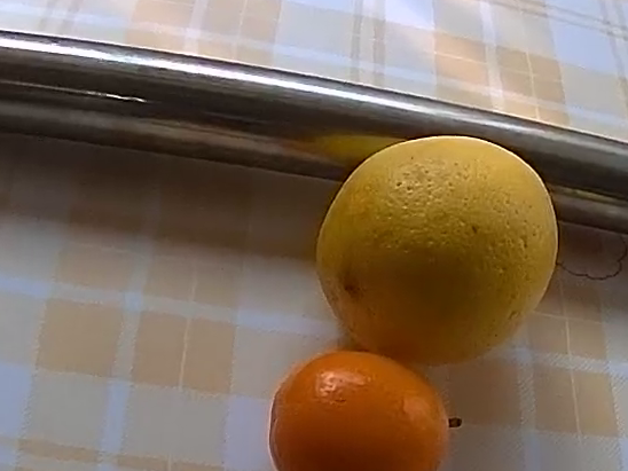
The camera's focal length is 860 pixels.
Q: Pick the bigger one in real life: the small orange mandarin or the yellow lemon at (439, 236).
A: the yellow lemon
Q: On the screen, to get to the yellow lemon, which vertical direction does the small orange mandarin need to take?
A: up
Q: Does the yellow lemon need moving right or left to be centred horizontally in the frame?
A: left
